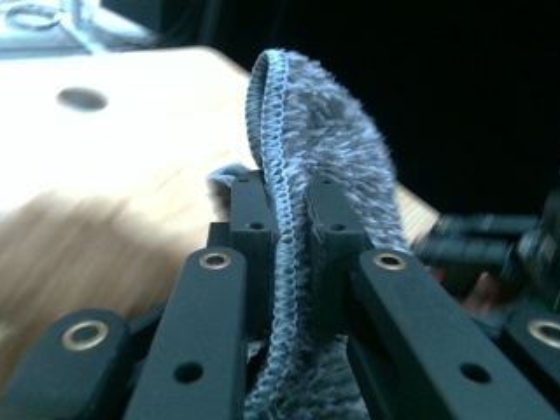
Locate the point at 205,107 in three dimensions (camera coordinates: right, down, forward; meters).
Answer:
(-0.090, -0.123, 0.451)

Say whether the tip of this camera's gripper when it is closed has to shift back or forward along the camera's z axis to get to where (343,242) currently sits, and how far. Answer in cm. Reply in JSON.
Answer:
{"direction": "back", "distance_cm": 2.8}

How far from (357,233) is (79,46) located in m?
1.967

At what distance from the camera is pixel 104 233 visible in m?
0.272

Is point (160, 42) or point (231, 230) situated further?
point (160, 42)

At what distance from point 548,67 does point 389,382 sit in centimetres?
105.0

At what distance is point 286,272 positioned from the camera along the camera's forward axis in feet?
0.308

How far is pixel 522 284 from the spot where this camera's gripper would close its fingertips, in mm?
157

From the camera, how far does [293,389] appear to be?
0.090 m

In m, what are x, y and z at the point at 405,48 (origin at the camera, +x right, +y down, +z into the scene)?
(0.351, -0.457, 1.087)

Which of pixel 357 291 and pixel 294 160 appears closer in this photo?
pixel 357 291

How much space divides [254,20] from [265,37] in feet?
0.267

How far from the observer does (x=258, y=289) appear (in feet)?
0.285

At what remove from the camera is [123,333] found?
5.9 centimetres

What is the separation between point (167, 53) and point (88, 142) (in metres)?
0.247

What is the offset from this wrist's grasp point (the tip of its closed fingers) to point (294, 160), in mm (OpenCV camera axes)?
(1, -21, 2)

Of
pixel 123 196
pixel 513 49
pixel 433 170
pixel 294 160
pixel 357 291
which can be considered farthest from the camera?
pixel 433 170

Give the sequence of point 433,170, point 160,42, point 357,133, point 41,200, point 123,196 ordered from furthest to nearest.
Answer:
point 160,42, point 433,170, point 123,196, point 41,200, point 357,133

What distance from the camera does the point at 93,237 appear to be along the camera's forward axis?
267mm

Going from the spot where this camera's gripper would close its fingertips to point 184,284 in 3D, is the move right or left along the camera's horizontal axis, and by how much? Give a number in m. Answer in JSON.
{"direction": "left", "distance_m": 0.021}

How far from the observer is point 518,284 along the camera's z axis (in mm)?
207

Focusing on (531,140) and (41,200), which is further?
(531,140)

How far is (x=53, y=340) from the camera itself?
5.7 centimetres

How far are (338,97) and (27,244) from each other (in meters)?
0.227

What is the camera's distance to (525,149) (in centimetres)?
94.6

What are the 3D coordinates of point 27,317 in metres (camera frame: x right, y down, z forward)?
(-0.148, 0.063, 0.211)
